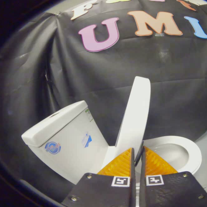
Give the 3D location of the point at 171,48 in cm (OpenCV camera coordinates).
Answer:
(43.5, -47.3, 51.5)

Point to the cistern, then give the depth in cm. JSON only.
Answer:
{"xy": [65, 134], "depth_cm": 33.2}

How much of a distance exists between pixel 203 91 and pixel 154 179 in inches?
34.15

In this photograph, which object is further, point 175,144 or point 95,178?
point 175,144

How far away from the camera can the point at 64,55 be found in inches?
28.66

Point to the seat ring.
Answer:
[192,153]

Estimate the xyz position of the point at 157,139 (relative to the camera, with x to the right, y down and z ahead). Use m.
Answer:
(0.277, 0.225, 0.458)

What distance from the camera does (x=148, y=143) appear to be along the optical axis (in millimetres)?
471

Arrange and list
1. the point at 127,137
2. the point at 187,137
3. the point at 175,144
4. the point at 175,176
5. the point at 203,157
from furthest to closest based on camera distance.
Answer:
the point at 187,137 > the point at 203,157 > the point at 175,144 > the point at 127,137 > the point at 175,176

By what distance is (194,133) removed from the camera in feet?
2.048

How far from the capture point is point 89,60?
2.400 ft

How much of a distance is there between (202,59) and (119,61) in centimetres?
64.5

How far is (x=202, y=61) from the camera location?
0.443m

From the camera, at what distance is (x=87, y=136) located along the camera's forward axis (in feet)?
1.435

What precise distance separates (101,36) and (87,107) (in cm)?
62.2

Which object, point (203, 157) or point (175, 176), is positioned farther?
point (203, 157)

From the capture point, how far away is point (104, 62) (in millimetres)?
704

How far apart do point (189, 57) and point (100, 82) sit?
707mm

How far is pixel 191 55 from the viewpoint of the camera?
472mm
